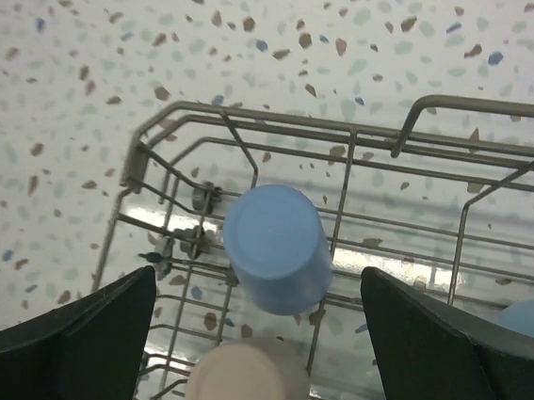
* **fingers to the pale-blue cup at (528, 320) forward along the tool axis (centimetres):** 4.4
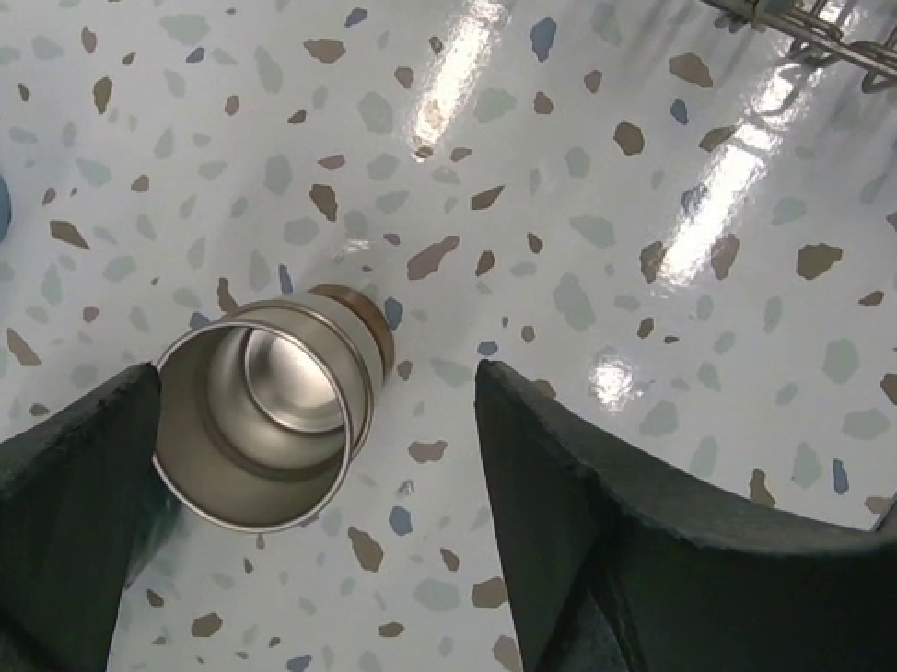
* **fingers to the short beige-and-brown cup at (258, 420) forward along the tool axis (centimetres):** 8.7
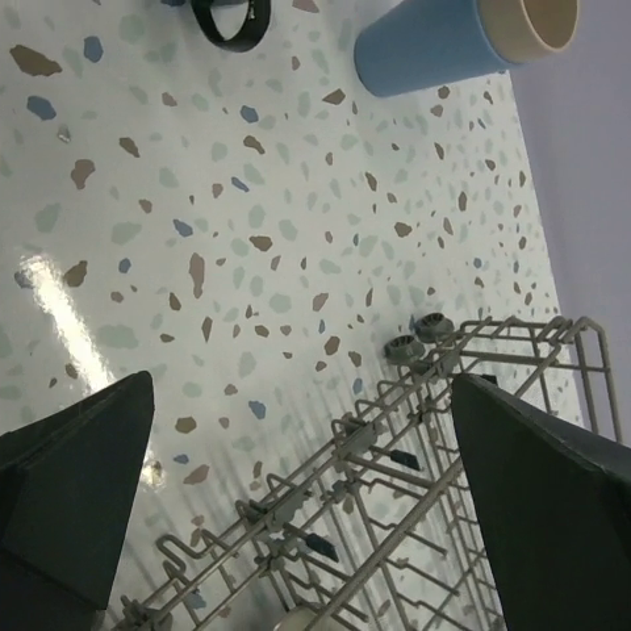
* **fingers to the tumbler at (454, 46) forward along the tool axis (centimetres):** 30.9
